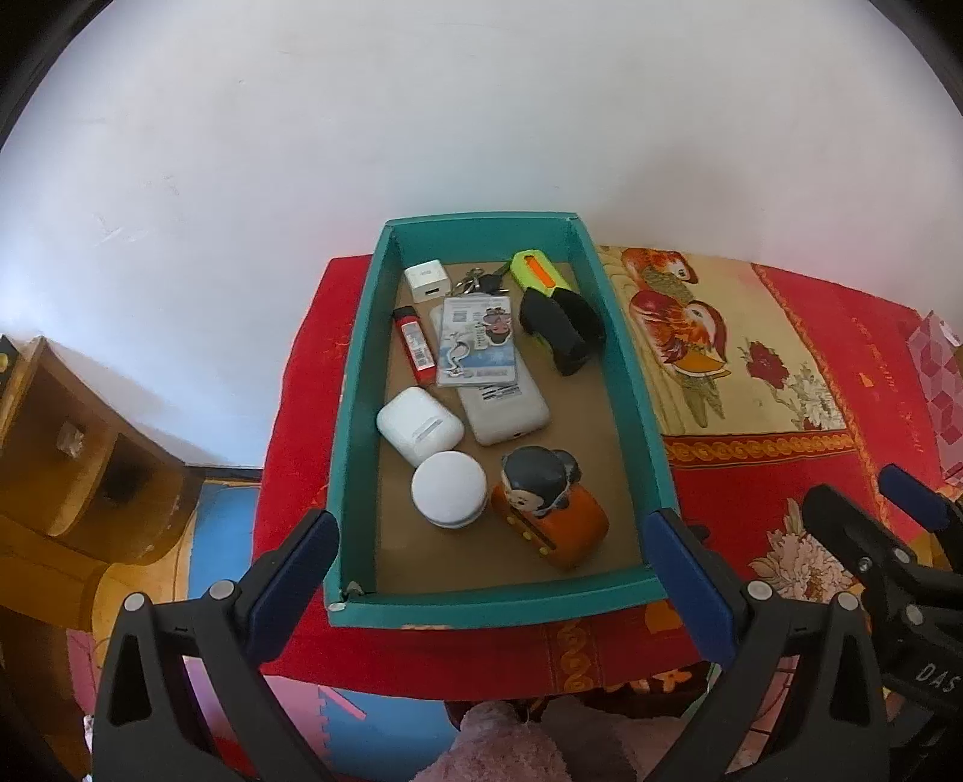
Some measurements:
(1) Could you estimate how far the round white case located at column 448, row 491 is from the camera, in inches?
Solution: 7.7 in
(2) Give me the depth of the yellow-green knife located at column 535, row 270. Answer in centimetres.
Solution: 32.7 cm
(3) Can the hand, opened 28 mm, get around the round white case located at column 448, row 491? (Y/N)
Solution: N
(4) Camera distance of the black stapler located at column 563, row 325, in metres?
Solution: 0.257 m
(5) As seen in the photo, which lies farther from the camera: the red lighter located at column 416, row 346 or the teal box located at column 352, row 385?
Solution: The red lighter
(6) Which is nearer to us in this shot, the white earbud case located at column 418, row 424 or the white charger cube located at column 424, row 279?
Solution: The white earbud case
